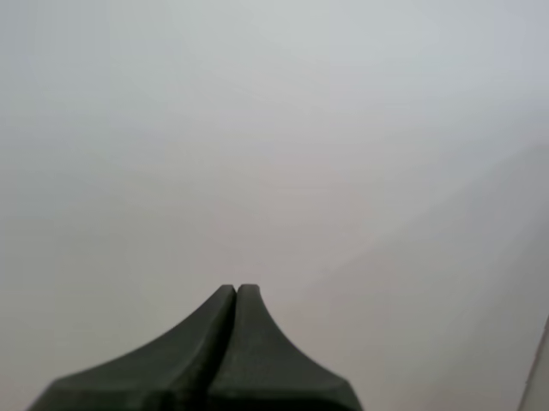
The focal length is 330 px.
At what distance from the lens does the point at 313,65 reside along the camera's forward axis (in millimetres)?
321

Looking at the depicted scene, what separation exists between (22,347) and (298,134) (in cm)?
43.6

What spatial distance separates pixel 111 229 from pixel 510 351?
556 millimetres

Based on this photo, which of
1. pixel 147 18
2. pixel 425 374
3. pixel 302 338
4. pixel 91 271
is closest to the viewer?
pixel 147 18

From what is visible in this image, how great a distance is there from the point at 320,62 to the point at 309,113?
0.162 ft

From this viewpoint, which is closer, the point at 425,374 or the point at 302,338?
the point at 302,338

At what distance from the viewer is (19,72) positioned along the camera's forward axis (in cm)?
31.1

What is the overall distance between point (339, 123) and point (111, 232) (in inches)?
10.92

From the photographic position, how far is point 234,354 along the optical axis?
68mm

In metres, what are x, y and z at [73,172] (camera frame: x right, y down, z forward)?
(-0.214, -0.038, 0.347)

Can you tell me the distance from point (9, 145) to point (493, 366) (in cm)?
66.7

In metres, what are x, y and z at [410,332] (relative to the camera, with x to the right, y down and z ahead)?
(0.180, 0.167, 0.445)

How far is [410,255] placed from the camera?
0.407m

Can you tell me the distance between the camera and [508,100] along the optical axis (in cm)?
34.8

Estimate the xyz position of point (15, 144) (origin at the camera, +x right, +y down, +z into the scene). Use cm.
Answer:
(-26.4, -6.6, 33.4)

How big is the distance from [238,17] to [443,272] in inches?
14.72

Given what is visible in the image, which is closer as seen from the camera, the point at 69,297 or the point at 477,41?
the point at 477,41

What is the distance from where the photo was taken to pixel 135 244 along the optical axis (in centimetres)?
38.0

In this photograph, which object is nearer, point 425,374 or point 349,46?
point 349,46

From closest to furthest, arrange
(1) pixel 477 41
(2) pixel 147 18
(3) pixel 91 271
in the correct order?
(2) pixel 147 18, (1) pixel 477 41, (3) pixel 91 271

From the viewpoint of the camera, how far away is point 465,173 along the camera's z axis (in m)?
0.375

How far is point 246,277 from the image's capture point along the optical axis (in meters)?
0.404

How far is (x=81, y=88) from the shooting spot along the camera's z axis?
319mm
